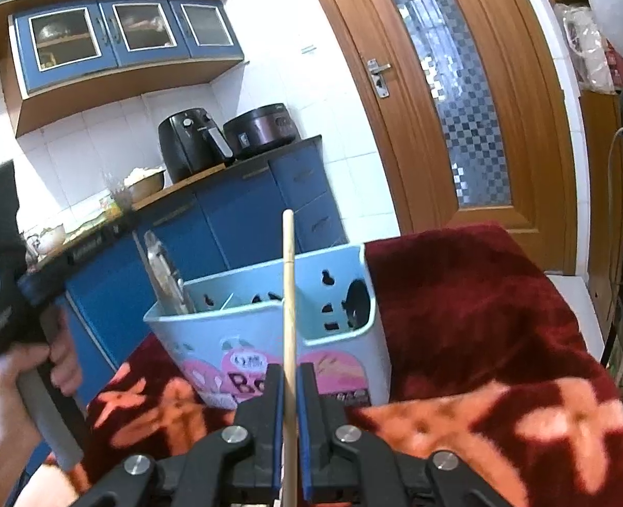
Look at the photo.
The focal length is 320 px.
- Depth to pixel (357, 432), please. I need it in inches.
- Close to 3.0 inches.
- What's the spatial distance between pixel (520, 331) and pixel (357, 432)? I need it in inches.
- Looks like 9.1 inches.
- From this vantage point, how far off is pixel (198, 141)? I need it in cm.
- Roughly 111.0 centimeters from the viewpoint.
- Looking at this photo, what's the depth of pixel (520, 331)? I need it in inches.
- Somewhere near 9.0 inches.
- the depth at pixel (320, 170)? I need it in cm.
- 147.8 centimeters from the camera.
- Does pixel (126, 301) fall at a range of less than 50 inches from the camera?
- yep
